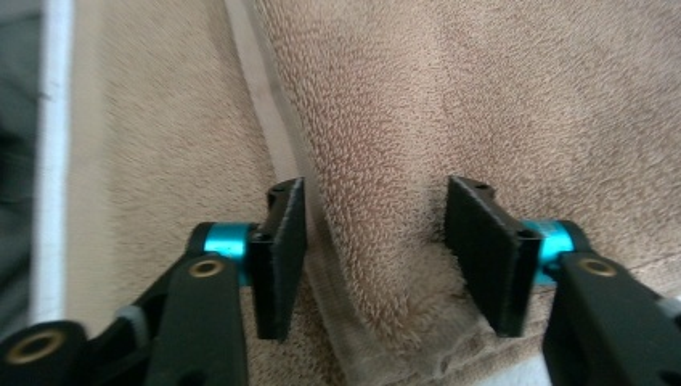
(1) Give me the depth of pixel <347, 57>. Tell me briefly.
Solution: Around 157 mm.
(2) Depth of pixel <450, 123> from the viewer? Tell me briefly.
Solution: The camera is 144 mm from pixel <450, 123>.
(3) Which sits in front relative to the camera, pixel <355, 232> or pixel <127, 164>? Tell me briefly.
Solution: It looks like pixel <355, 232> is nearer.
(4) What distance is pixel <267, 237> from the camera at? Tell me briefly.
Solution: Pixel <267, 237> sits about 74 mm away.
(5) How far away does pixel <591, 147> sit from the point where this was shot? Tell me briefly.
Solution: That's 138 mm.
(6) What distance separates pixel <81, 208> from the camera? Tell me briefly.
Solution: Roughly 131 mm from the viewpoint.
